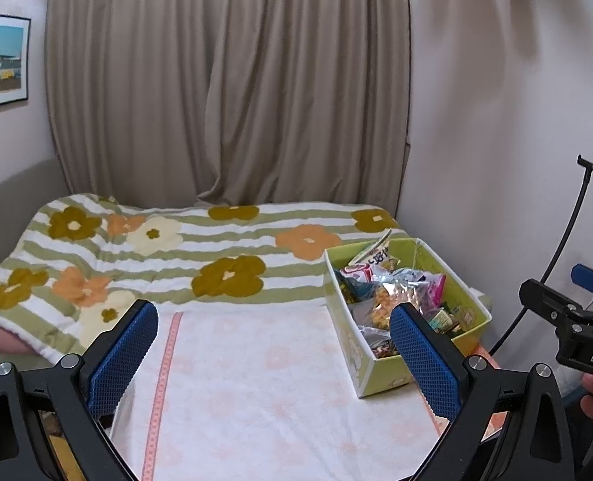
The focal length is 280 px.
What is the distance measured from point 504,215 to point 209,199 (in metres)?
1.509

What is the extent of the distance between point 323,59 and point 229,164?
804 mm

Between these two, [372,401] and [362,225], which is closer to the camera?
[372,401]

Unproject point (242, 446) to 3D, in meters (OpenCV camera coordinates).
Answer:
(-0.074, 0.317, 0.329)

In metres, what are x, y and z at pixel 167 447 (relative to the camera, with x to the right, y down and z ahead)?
(-0.190, 0.327, 0.302)

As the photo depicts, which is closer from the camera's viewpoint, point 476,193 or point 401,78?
point 476,193

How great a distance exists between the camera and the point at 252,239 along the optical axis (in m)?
1.225

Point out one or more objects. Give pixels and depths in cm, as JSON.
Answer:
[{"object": "striped flower quilt", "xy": [167, 260], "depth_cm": 104.2}]

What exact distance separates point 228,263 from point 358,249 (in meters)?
0.593

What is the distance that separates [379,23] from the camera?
3.807ft

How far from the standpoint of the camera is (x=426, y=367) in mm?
83

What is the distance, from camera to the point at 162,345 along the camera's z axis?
1.588 ft

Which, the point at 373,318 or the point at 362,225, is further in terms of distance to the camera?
the point at 362,225

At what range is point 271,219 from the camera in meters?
1.371

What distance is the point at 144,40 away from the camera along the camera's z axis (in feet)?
3.392

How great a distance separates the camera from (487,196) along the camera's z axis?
0.924 metres

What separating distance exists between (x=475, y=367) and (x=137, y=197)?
1.845 meters

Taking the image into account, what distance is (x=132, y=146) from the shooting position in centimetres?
137.2
